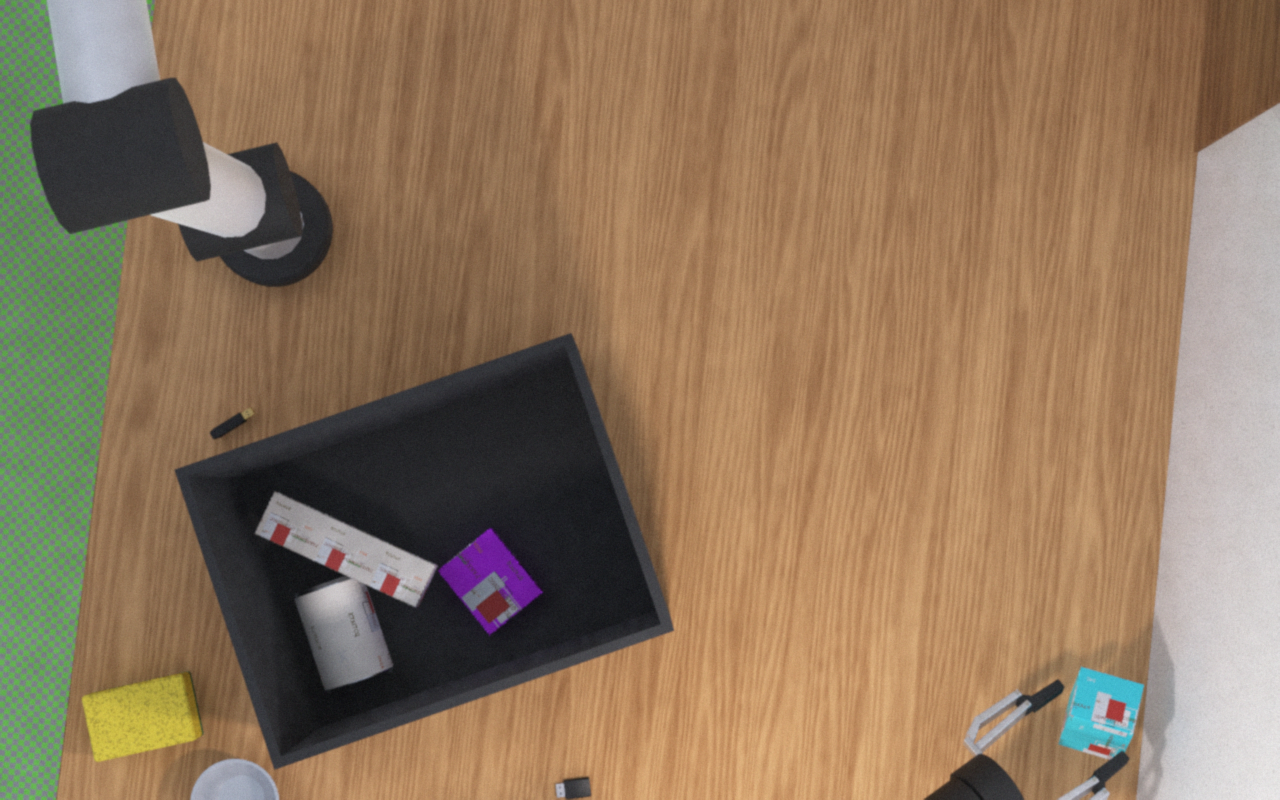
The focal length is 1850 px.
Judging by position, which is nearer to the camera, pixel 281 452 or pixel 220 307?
pixel 281 452

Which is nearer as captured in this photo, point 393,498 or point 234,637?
point 234,637

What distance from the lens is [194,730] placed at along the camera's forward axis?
1.93 m

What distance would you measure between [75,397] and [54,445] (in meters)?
0.07

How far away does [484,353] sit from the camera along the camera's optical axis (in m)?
1.99

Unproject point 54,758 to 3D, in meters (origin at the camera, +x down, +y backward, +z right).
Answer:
(0.497, -2.563, -0.812)

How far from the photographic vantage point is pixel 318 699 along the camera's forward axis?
1964mm

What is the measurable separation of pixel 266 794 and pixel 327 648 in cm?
18.8

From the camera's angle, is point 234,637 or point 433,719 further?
point 433,719

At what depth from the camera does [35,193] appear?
2.60 m

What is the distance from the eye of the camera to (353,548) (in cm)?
188.4

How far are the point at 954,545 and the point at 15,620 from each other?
135.4cm

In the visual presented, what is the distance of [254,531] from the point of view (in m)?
1.97

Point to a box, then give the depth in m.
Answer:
[1101,714], 1.829 m

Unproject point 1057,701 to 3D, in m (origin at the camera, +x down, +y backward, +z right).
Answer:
(0.321, -1.967, 0.445)

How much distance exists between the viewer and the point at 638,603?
1969 mm

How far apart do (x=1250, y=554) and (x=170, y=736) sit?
1094mm

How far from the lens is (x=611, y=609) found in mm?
1969
